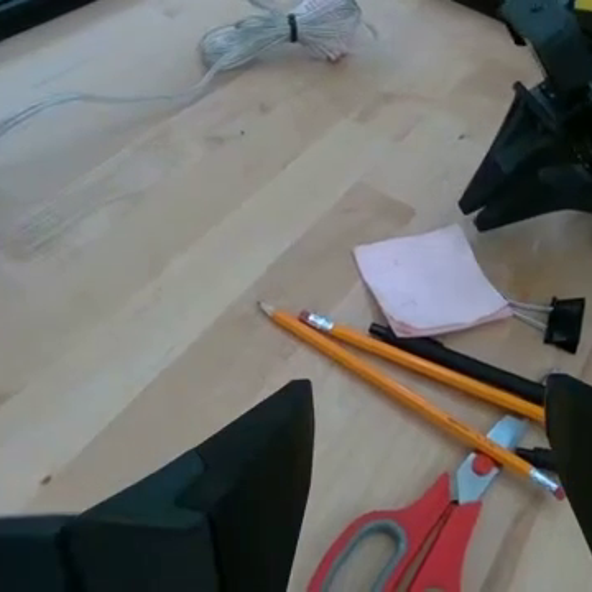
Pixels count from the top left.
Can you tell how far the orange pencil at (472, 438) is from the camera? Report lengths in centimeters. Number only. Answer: 26.8
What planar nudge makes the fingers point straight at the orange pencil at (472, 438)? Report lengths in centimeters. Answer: 3.8 right, 10.1 down
